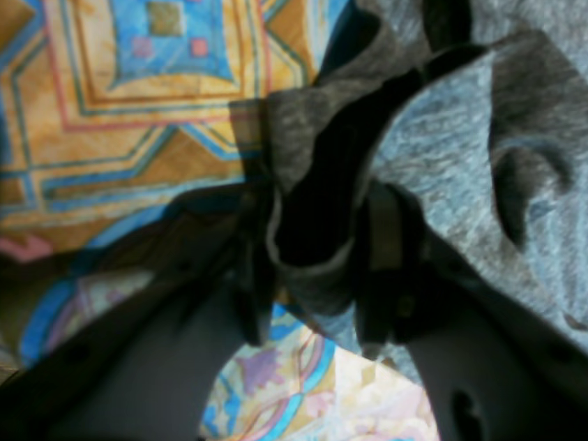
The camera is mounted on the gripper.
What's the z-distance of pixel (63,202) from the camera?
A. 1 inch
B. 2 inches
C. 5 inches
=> C
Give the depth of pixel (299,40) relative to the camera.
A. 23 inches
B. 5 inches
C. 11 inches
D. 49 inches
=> B
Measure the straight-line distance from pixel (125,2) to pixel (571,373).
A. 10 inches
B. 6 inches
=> B
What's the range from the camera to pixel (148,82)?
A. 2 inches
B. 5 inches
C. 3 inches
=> B
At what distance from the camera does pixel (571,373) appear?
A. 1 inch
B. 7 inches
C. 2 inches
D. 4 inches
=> C
